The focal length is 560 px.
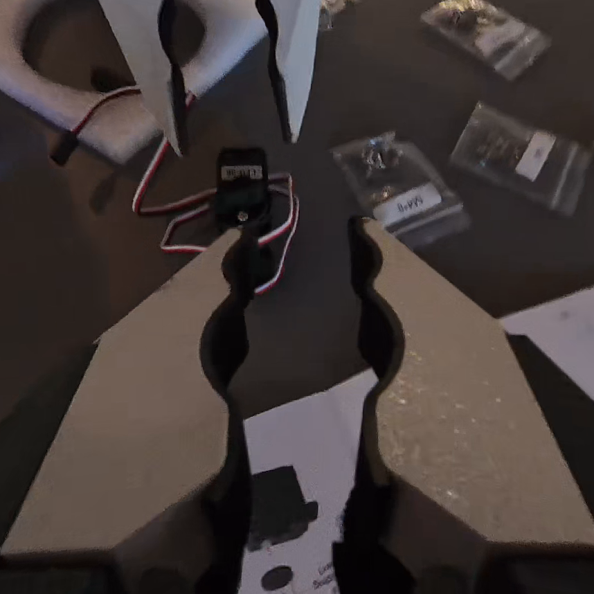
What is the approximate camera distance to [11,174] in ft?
0.83

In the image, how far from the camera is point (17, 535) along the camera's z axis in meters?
0.07

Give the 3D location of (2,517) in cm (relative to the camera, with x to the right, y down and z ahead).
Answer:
(-3.5, 2.6, 6.9)

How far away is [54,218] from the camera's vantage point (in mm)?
243

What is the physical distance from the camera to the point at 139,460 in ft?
0.25

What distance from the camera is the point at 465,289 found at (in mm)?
235

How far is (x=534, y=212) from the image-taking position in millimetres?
251

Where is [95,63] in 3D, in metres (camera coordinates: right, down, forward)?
(-0.101, -0.119, 0.281)

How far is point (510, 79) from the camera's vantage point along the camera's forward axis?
11.19 inches

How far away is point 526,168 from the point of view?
0.854ft

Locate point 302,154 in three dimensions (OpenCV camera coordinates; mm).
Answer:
(3, -69, 261)

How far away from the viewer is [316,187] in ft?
0.83
